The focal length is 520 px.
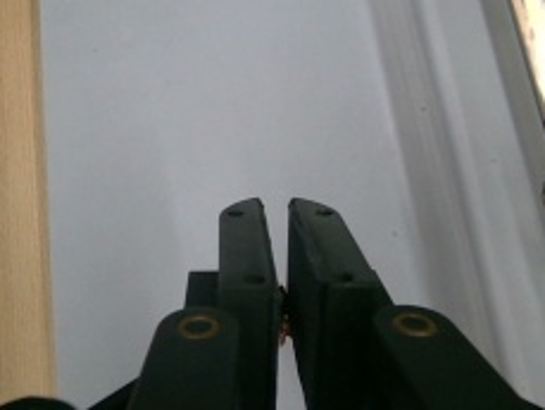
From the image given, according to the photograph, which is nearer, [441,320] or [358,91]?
[441,320]

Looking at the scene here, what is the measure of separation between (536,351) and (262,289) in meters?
0.131

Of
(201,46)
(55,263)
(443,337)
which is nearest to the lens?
(443,337)

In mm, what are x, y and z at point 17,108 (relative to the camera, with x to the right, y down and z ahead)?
(-100, -38, 195)

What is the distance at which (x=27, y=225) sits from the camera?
7.28 inches

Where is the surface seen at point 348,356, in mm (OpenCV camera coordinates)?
(11, 22, 77)

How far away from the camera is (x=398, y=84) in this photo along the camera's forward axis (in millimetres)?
187

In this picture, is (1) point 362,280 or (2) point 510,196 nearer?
(1) point 362,280

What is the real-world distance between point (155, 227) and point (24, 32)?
4.09 inches

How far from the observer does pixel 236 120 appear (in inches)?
7.04

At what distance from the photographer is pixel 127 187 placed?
0.171 m

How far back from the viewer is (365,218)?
0.175 meters

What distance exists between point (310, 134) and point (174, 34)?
0.061m

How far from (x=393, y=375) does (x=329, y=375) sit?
15mm

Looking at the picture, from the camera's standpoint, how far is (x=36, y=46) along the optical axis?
0.603 ft

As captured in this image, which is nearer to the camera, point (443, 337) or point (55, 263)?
point (443, 337)

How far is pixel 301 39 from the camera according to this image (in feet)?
0.616

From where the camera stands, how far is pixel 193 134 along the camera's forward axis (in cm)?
17.6

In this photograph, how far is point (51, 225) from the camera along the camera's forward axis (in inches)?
6.55

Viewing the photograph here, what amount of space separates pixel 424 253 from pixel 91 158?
116mm

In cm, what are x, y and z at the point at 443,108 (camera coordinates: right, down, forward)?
(5.9, -3.4, 18.6)

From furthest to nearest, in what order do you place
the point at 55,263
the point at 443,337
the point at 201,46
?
the point at 201,46 → the point at 55,263 → the point at 443,337
